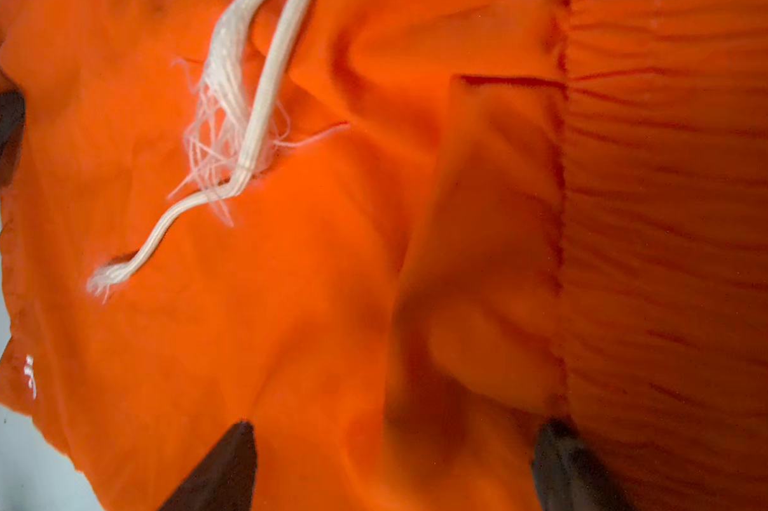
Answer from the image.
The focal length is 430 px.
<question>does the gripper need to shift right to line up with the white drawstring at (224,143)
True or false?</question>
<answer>false</answer>
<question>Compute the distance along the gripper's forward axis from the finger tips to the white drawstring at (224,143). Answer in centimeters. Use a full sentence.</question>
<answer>The approach-axis offset between the TCP and the white drawstring at (224,143) is 8 cm.</answer>
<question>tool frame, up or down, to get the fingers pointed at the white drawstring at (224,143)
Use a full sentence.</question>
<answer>To aim directly at the white drawstring at (224,143), the end effector must shift, in its own frame, up.</answer>
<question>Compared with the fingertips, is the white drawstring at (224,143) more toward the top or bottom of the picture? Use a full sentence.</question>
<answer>The white drawstring at (224,143) is nearer the top of the picture than the fingertips.</answer>
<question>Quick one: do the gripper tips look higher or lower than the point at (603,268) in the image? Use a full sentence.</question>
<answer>In the image, the gripper tips appear lower than the point at (603,268).</answer>
